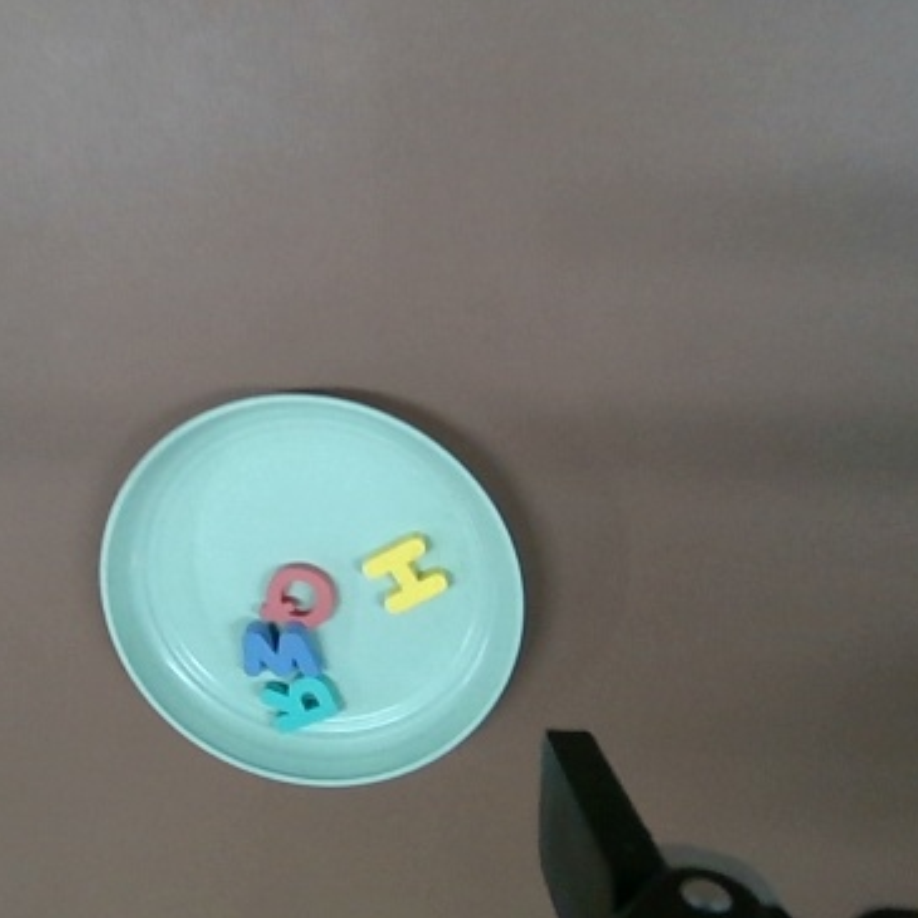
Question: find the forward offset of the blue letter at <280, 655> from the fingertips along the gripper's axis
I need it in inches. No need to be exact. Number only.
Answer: 12

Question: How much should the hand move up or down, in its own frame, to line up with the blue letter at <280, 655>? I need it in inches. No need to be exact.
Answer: down 3

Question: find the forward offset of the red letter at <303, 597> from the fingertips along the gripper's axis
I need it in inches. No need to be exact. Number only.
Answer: 12

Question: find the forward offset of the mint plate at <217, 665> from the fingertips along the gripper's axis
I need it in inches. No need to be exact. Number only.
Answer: 13

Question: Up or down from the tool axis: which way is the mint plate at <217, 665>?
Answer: down

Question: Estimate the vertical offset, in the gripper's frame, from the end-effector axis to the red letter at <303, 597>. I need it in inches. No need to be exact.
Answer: down 2

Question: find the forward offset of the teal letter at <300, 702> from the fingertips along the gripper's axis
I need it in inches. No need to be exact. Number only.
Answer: 12

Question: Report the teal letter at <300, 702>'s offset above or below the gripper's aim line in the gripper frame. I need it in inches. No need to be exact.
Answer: down 4

